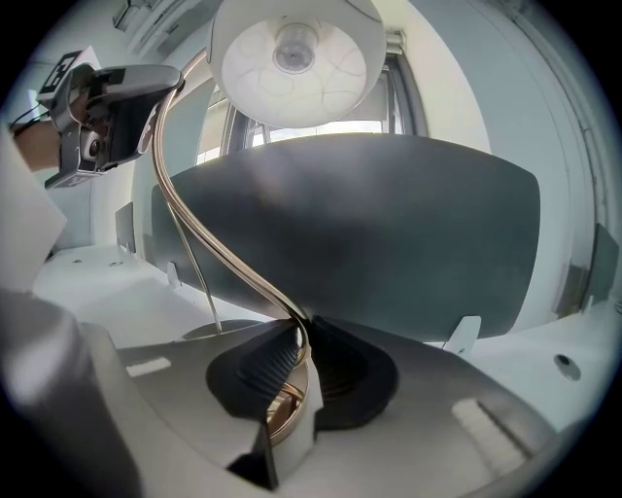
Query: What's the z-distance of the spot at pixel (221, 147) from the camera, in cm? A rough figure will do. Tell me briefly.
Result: Looking through the camera, the spot at pixel (221, 147) is about 48 cm away.
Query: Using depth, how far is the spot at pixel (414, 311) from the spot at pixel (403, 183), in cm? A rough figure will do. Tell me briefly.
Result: From the spot at pixel (414, 311) to the spot at pixel (403, 183) it is 13 cm.
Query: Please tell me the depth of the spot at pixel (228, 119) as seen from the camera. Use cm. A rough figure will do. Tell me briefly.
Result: From the lens, the spot at pixel (228, 119) is about 46 cm away.
